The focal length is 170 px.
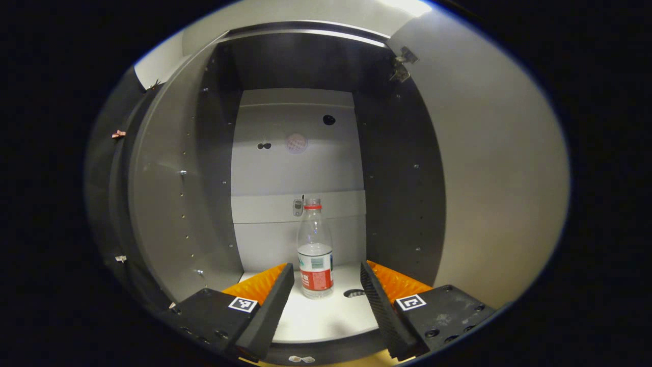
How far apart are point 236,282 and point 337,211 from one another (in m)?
0.342

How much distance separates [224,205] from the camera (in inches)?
12.66

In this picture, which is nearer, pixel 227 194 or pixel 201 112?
pixel 201 112

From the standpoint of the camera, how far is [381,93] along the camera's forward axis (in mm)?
308

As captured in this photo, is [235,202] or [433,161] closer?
[433,161]

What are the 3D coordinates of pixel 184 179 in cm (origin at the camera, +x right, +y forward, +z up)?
(-19.9, 16.7, 1.0)

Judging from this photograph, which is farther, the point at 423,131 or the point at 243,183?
the point at 243,183

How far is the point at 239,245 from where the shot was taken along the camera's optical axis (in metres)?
0.369

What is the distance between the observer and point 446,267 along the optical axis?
0.154 meters

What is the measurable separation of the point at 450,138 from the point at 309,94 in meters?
0.448

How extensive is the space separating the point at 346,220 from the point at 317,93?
1.506 ft

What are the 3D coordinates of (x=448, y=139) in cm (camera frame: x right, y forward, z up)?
(16.6, 16.4, 6.9)

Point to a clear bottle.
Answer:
(315,250)

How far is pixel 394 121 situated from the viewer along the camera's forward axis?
0.286m

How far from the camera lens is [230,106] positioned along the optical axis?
327mm

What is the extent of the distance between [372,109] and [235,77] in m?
0.389

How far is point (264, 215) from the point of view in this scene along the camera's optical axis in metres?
0.383

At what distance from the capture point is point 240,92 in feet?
1.244
